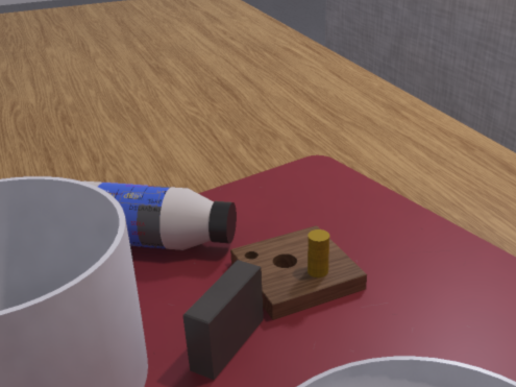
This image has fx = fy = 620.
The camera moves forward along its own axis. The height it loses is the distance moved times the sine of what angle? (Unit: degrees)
29

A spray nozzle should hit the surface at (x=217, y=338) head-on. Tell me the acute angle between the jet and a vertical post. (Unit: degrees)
90

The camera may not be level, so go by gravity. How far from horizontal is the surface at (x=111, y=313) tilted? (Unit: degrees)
90

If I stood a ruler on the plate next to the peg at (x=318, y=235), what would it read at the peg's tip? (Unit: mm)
29

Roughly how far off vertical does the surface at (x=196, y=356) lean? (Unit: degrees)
0

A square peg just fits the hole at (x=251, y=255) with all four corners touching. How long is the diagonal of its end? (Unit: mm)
10

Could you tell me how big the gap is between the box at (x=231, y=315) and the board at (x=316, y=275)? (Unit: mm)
6

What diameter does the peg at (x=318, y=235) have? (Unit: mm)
14

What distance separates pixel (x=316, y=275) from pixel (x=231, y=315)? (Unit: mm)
79

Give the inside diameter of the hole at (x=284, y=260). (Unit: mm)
17

